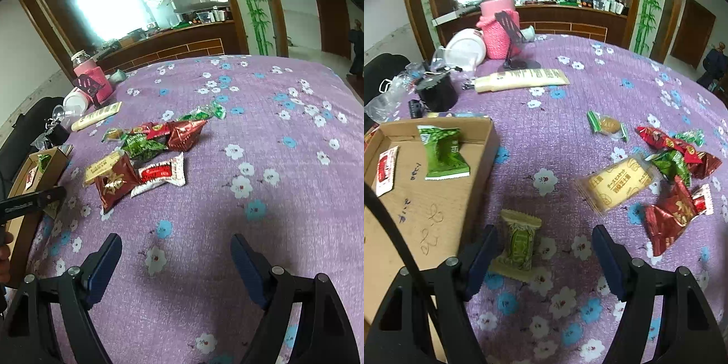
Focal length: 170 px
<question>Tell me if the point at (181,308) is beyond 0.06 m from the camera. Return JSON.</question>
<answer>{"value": true}</answer>
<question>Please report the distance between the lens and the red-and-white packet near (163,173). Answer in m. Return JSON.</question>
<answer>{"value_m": 0.187}</answer>
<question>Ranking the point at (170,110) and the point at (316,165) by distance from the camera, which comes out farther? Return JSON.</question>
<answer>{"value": "point at (170,110)"}</answer>
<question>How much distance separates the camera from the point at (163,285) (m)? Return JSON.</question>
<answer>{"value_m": 0.134}</answer>
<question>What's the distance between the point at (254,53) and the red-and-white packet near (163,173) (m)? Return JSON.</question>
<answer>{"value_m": 1.145}</answer>
